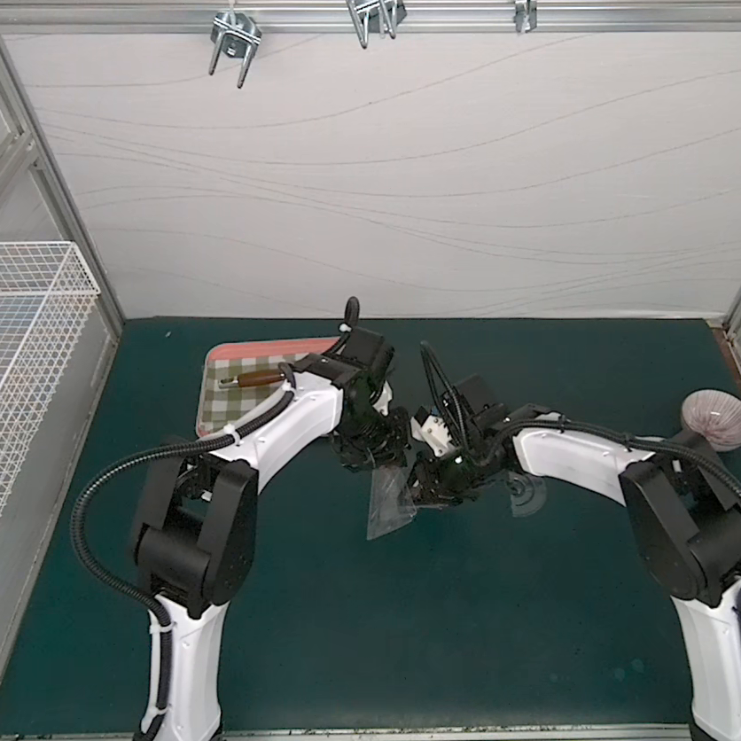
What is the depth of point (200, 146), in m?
0.995
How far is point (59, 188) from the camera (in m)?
1.010
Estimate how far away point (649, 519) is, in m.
0.561
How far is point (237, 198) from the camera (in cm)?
105.7
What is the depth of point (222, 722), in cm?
67.8
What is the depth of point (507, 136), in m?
0.991
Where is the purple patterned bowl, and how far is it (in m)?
(724, 422), 1.065 m
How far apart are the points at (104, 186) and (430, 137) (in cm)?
52.1
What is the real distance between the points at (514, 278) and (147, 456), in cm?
86.4
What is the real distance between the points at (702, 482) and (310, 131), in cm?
73.2
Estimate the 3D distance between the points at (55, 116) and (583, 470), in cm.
88.4
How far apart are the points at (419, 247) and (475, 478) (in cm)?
47.5
